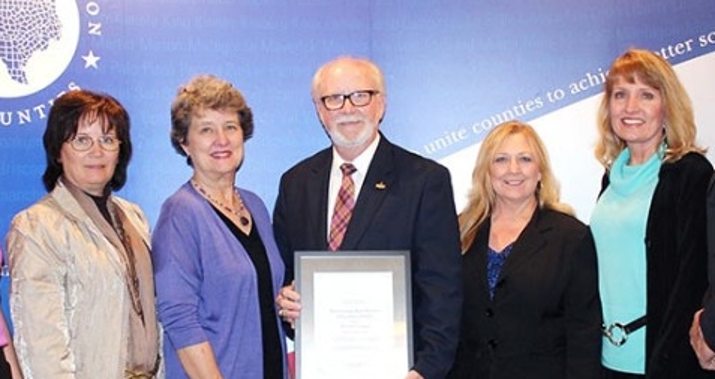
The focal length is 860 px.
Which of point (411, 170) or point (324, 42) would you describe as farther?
point (324, 42)

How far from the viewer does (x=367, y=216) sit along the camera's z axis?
3.41 meters

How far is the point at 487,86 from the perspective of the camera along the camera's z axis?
464 centimetres

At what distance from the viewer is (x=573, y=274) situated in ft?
11.7

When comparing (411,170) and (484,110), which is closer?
(411,170)

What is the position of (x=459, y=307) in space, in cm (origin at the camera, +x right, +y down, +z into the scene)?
(40, 46, 339)

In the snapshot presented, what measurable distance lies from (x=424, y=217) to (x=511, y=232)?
52 cm

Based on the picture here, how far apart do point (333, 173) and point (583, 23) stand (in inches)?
73.6

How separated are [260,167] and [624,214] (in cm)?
187

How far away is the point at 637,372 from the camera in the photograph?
353 cm

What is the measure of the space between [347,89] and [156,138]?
4.30 ft

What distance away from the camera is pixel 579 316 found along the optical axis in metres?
3.54

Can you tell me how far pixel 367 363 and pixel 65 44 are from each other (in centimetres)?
225

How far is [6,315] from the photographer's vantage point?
4.25m

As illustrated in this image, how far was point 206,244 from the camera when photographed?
3.41m

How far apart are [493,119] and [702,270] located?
1562 mm

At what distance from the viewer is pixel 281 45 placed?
449cm

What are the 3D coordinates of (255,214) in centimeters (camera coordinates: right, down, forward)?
(-43, 11, 366)

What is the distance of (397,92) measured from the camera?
458cm

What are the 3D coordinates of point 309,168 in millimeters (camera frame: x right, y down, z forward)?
(-204, -89, 3667)

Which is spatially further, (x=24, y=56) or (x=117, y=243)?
(x=24, y=56)
